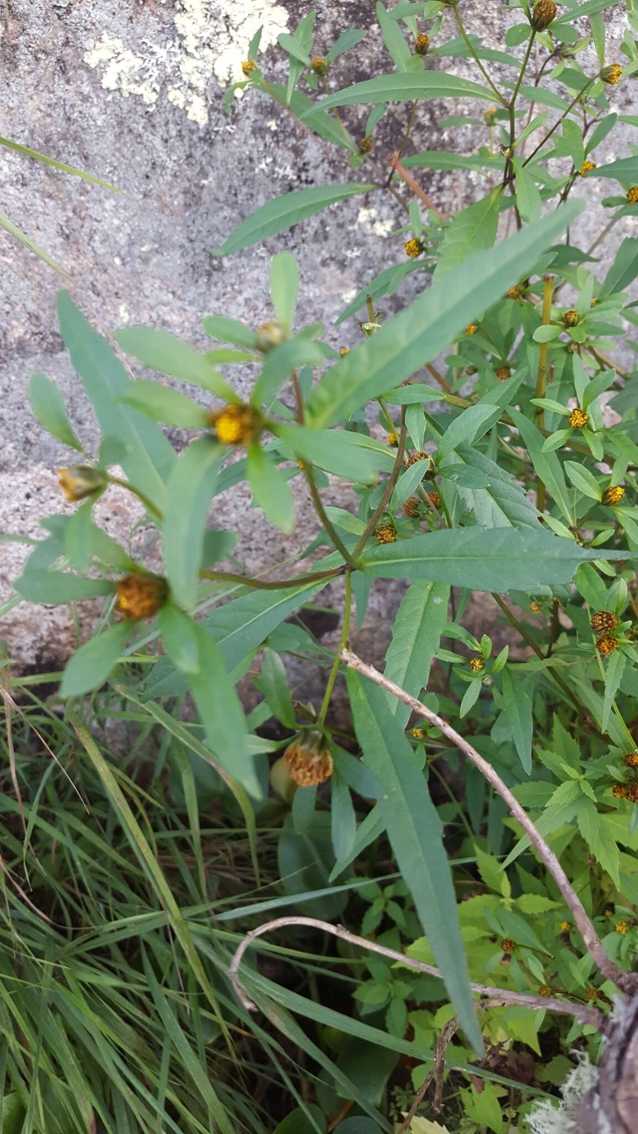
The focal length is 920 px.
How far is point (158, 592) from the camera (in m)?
0.232
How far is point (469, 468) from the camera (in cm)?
32.4
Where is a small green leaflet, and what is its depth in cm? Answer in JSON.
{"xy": [416, 836], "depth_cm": 23.5}
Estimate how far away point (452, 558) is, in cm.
26.1
